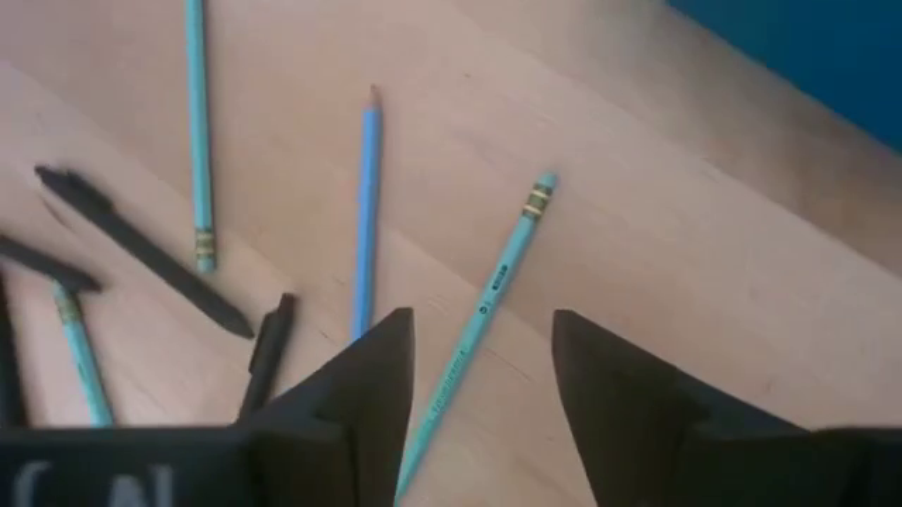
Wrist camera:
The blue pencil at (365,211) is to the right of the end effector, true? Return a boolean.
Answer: false
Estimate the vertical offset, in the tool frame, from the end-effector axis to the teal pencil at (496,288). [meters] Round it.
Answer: down by 0.03m
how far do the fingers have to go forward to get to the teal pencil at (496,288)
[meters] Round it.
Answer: 0.08m
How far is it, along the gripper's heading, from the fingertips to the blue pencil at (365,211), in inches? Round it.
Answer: 4in
